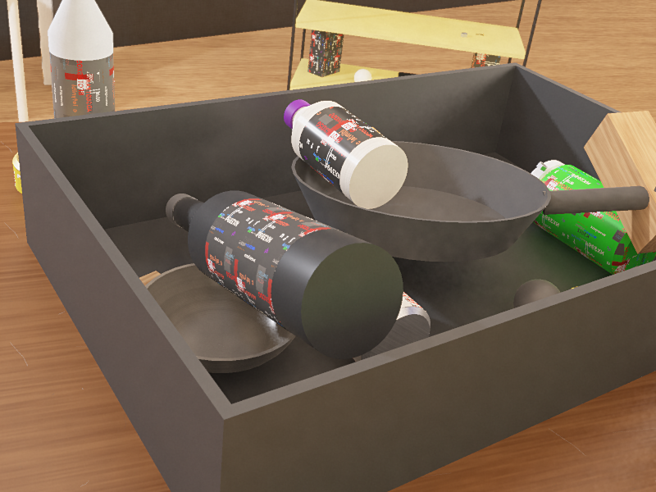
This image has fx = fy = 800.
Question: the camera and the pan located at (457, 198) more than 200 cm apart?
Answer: no

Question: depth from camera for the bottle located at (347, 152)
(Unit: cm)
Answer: 68.8 cm

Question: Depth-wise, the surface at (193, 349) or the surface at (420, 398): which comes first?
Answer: the surface at (420, 398)

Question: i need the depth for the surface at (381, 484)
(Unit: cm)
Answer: 52.9 cm

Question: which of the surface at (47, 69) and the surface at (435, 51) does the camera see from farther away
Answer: the surface at (435, 51)

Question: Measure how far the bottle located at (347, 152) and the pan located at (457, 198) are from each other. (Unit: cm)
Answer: 18.1 cm

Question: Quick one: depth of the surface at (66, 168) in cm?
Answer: 72.4 cm

